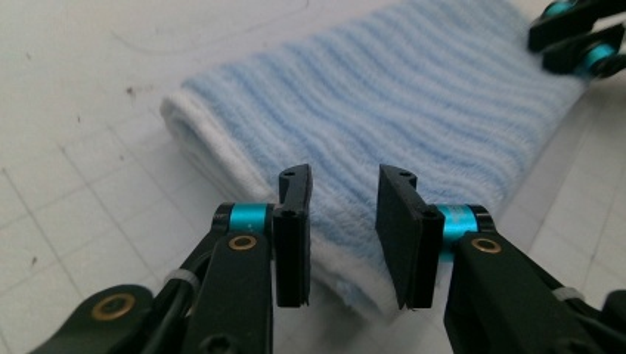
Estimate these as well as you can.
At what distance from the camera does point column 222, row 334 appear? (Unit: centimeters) Depth: 4.7 cm.
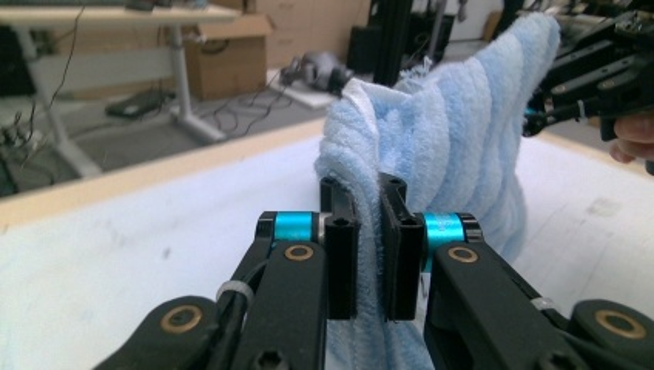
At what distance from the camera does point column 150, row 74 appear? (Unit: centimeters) Depth: 168.5 cm.
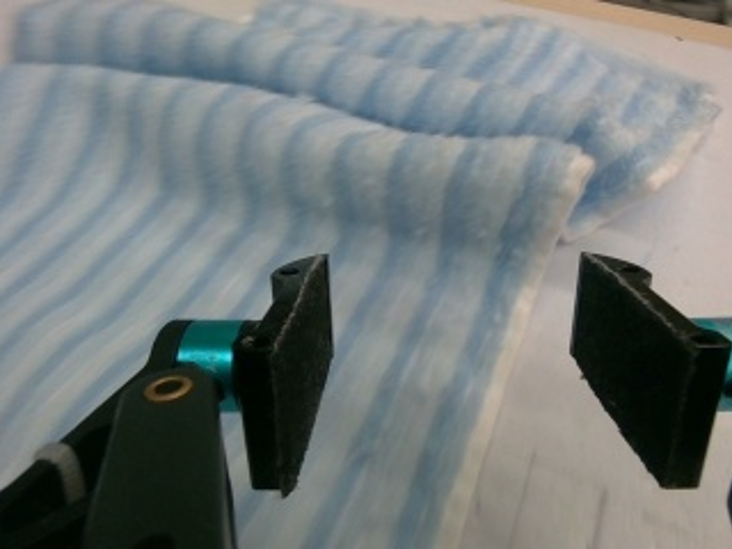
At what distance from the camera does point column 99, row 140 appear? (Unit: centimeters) Depth: 22.0 cm.
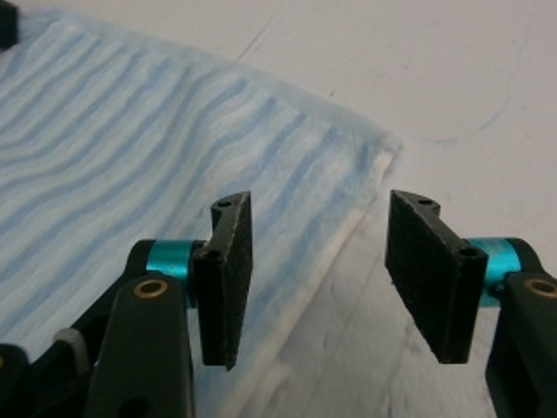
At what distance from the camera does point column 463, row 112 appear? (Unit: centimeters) Depth: 17.2 cm.
